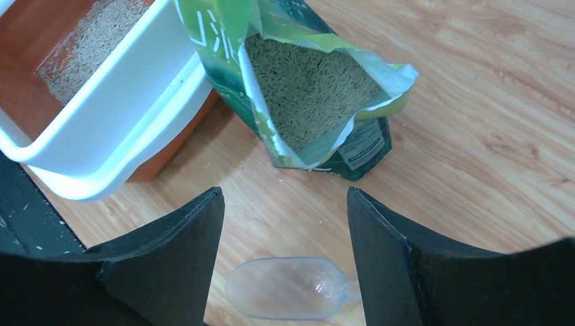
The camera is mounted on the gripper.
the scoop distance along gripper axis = 2 centimeters
